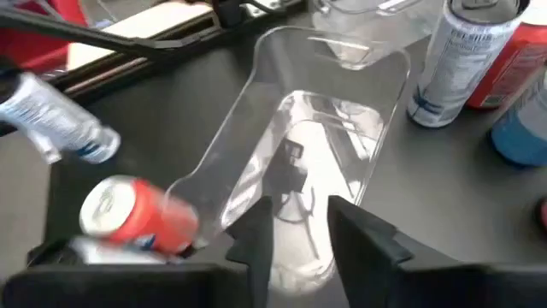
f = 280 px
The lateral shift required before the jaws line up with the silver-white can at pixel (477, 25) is 14 cm right.
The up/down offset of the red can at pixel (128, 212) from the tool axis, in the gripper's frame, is 8 cm down.
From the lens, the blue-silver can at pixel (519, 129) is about 27 cm away.
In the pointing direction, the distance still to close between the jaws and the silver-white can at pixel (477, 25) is 13 cm.
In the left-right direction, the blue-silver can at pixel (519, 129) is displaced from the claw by 23 cm right.
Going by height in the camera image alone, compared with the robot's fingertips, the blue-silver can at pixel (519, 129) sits higher.
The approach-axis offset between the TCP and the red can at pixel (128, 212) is 12 cm.
